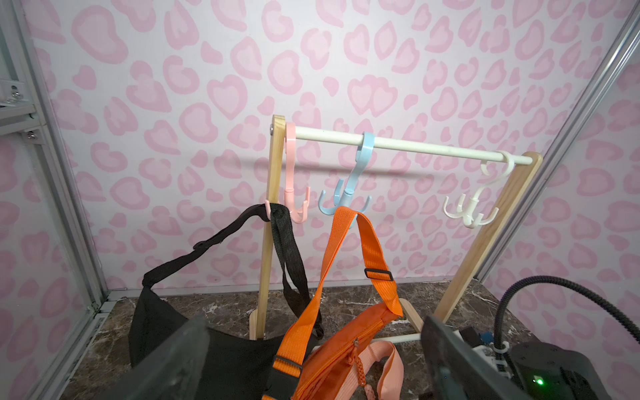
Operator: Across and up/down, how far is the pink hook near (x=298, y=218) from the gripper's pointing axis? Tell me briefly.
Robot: Shift 0.018 metres to the left and 0.059 metres down.
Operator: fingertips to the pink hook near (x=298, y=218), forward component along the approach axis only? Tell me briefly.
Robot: Looks like 0.177 metres.
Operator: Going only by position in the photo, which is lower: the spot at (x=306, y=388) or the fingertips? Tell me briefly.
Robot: The spot at (x=306, y=388) is lower in the photo.
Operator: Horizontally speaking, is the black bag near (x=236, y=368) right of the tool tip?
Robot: No
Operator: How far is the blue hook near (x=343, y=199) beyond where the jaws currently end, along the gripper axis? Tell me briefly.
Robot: Still 0.233 metres.
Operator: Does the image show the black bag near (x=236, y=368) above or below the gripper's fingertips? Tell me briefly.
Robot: The black bag near (x=236, y=368) appears below the gripper's fingertips in the image.
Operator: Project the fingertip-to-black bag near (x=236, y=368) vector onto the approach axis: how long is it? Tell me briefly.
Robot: That'd be 0.150 metres.
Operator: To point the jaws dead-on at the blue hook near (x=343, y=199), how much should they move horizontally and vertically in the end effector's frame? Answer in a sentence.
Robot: It's 0.045 metres to the right and 0.061 metres down in the gripper's frame.
